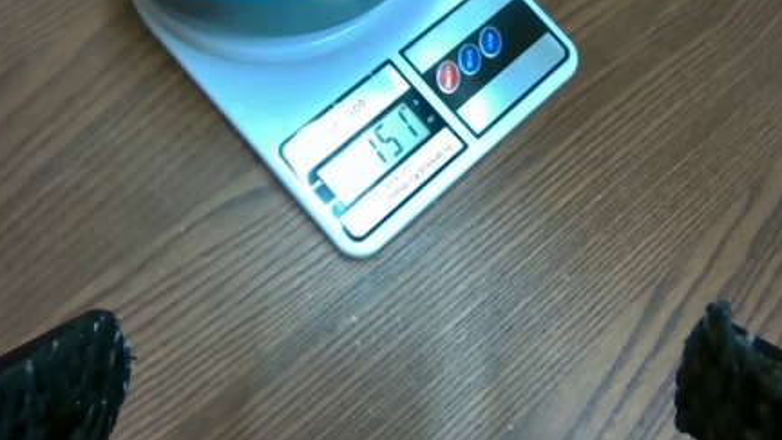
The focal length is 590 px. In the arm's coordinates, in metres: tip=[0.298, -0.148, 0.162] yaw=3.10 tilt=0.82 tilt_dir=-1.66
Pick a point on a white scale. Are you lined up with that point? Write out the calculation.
White scale: at (373, 102)
Spot straight below the gripper: (390, 356)
Offset right in the image ≈ -0.011 m
Offset up in the image ≈ 0.110 m
Image right, in the arm's axes = (cos(yaw), sin(yaw)) = (cos(3.10), sin(3.10)) = (-0.999, 0.042)
Image up, in the arm's axes = (-sin(yaw), cos(yaw)) = (-0.042, -0.999)
Move = offset right × image right + offset up × image up = -0.011 × (-0.999, 0.042) + 0.110 × (-0.042, -0.999) = (0.006, -0.110) m
Target = tip + move = (0.298, -0.148) + (0.006, -0.110) = (0.304, -0.258) m
Length of the move = √(0.006² + (-0.110)²) = 0.110 m
Lined up (within 0.02 m)? 0.110 ≥ 0.02, so no
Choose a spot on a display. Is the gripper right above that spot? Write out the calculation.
Display: at (390, 138)
Spot straight below the gripper: (390, 356)
Offset right in the image ≈ -0.003 m
Offset up in the image ≈ 0.093 m
Image right, in the arm's axes = (cos(yaw), sin(yaw)) = (cos(3.10), sin(3.10)) = (-0.999, 0.042)
Image up, in the arm's axes = (-sin(yaw), cos(yaw)) = (-0.042, -0.999)
Move = offset right × image right + offset up × image up = -0.003 × (-0.999, 0.042) + 0.093 × (-0.042, -0.999) = (-0.001, -0.093) m
Target = tip + move = (0.298, -0.148) + (-0.001, -0.093) = (0.297, -0.241) m
Length of the move = √((-0.001)² + (-0.093)²) = 0.093 m
Lined up (within 0.02 m)? 0.093 ≥ 0.02, so no
